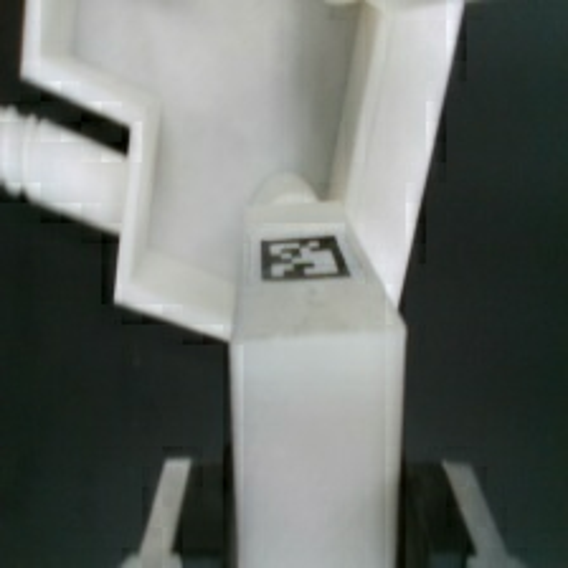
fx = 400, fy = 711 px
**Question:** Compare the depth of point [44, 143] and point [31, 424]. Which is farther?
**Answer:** point [31, 424]

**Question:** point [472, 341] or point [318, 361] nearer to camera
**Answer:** point [318, 361]

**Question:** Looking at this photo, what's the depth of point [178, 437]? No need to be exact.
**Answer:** about 17 cm

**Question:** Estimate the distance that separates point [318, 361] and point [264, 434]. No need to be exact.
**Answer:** about 1 cm

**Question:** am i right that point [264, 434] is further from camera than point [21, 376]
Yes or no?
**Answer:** no

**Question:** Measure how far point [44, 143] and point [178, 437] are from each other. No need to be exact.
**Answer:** about 8 cm

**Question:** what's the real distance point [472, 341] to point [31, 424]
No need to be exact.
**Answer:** about 19 cm

